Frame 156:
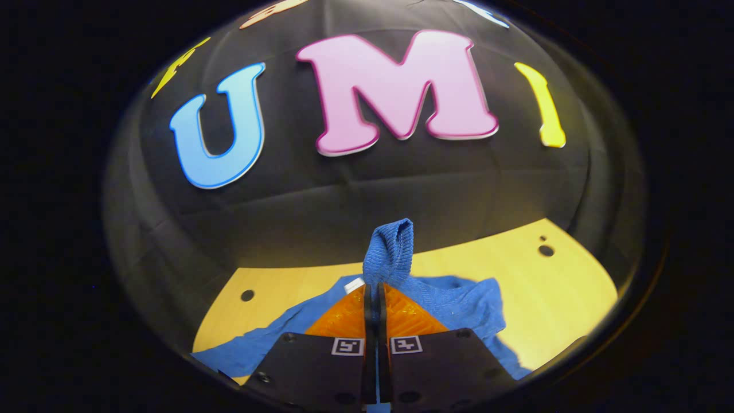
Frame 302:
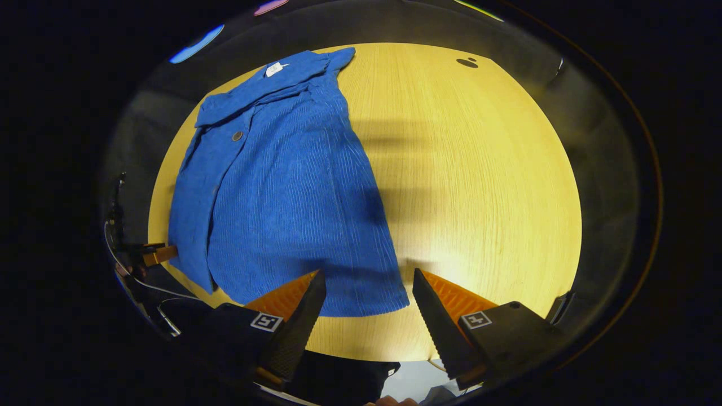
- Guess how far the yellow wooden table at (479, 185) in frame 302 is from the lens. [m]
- 0.16m, roughly.
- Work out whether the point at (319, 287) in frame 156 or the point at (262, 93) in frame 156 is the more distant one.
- The point at (319, 287) in frame 156.
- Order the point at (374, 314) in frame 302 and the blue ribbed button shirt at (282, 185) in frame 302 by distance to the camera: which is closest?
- Looks like the point at (374, 314) in frame 302.
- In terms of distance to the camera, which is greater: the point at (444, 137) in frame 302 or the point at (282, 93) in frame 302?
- The point at (282, 93) in frame 302 sits farther back.
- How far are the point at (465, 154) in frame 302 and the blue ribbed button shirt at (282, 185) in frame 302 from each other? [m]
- That's roughly 0.21m.
